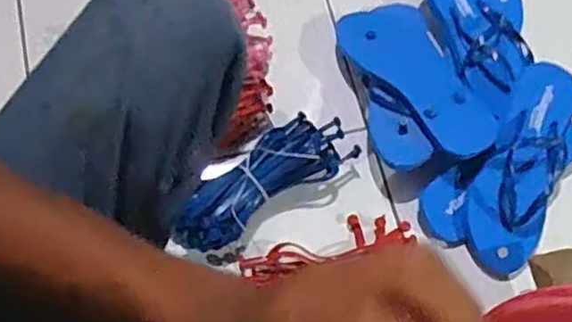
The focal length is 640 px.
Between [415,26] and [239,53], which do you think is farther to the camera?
[415,26]

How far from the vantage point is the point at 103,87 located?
403 millimetres

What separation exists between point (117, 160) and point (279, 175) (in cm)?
32.5

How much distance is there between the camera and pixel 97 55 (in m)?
0.402

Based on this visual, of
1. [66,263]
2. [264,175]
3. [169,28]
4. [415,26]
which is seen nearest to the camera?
[66,263]

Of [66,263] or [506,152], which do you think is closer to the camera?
[66,263]

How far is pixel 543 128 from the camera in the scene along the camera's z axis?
0.751 metres

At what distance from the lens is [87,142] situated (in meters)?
0.414

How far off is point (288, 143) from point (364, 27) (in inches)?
7.21

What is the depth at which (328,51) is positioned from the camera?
2.645ft

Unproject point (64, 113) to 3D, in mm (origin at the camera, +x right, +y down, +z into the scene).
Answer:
(-142, -30, 412)

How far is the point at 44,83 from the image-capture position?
0.417m

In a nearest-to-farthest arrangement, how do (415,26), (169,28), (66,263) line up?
(66,263) < (169,28) < (415,26)

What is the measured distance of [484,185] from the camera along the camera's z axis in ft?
2.400

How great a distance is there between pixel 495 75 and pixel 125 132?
0.528m

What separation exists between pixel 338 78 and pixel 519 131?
8.72 inches

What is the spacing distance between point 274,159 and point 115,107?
33.6 centimetres

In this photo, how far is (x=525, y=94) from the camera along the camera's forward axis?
2.519ft

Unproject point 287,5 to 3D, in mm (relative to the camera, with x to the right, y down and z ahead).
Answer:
(2, -259, 1089)

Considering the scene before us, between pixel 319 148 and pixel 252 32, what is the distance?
0.607 ft

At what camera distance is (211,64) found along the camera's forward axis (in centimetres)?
40.2

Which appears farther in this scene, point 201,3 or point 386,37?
point 386,37

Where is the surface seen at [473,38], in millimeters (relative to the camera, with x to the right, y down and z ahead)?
(230, -150, 804)
